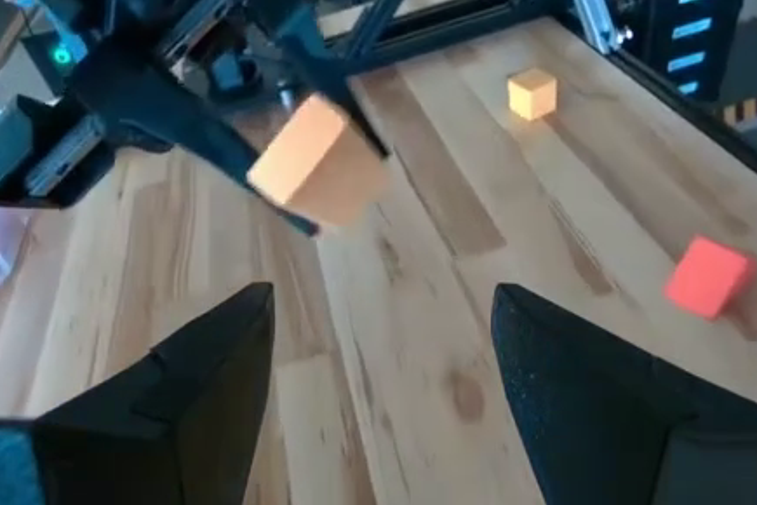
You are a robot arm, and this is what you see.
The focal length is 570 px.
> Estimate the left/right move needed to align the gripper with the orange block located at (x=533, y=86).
155 millimetres to the right
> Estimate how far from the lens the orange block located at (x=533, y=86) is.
about 489 millimetres
